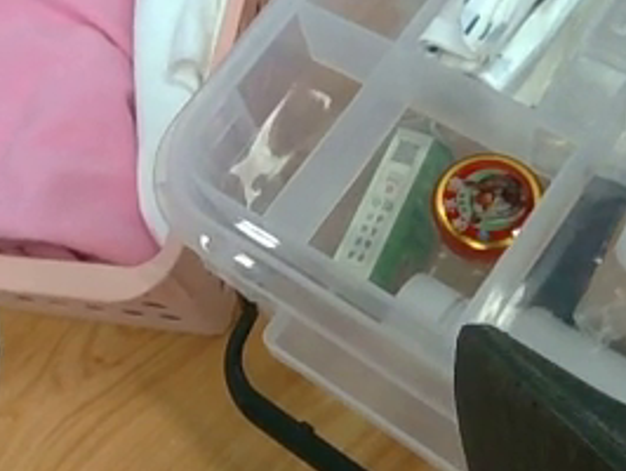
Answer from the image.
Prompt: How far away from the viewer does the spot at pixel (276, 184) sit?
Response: 223 mm from the camera.

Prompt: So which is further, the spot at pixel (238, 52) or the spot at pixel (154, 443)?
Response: My answer is the spot at pixel (154, 443).

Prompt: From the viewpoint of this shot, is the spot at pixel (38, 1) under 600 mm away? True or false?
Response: True

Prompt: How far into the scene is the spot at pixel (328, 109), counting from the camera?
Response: 228 mm or so.

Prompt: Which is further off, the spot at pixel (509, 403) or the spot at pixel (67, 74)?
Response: That would be the spot at pixel (67, 74).

